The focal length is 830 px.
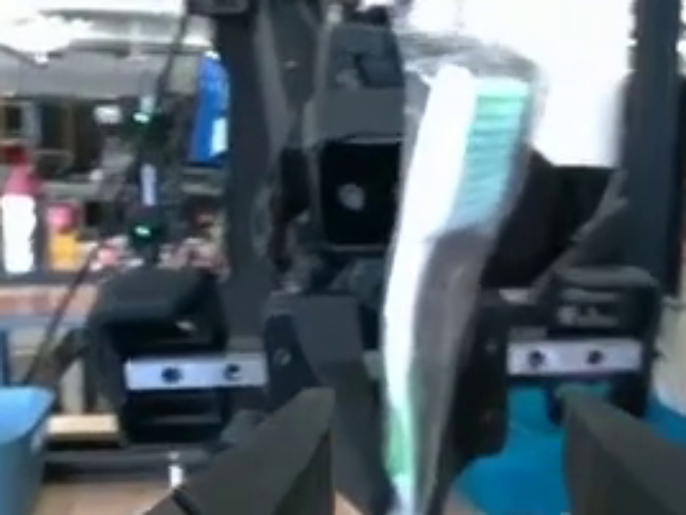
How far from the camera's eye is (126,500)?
0.66 m

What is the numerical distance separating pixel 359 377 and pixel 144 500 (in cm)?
47.3

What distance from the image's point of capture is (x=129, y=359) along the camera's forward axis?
0.28 metres

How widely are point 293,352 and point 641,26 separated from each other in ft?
1.89

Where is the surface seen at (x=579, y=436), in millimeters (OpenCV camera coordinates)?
(28, 21, 96)

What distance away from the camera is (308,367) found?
0.847ft

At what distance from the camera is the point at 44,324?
1.75m

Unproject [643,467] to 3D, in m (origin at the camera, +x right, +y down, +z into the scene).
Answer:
(0.030, 0.021, 0.081)

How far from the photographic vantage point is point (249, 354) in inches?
11.17

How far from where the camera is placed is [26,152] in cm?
552.1

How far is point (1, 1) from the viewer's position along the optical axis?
5.21 m

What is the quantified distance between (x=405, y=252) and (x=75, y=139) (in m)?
5.71

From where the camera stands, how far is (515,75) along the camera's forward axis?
0.12 m

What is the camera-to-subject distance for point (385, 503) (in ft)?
0.66

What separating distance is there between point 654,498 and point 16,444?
1.912ft

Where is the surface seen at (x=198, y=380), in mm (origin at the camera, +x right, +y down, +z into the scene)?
(-48, 41, 279)

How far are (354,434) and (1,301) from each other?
166.6 cm

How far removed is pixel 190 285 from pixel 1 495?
1.280ft
